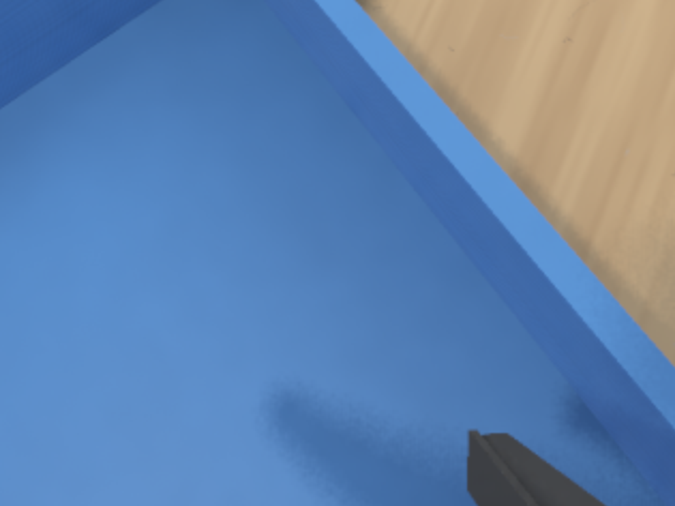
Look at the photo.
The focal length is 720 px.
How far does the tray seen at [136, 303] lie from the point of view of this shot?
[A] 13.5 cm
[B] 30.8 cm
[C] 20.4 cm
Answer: C
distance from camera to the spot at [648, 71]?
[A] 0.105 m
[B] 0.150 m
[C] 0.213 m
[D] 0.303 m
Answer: C
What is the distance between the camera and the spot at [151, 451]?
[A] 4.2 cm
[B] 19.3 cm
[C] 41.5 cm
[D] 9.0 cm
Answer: B
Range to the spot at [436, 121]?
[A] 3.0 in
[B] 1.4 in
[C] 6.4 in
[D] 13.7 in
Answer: C
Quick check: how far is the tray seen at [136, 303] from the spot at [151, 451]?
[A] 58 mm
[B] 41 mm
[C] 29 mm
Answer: B
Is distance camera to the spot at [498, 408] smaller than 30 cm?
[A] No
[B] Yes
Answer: B
